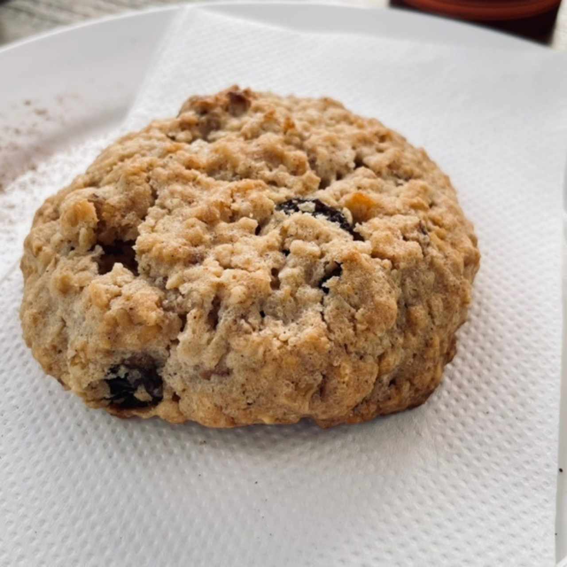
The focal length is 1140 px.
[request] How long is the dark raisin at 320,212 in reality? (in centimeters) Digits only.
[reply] 1.5
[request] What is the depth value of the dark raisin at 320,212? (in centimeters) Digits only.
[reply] 18.9
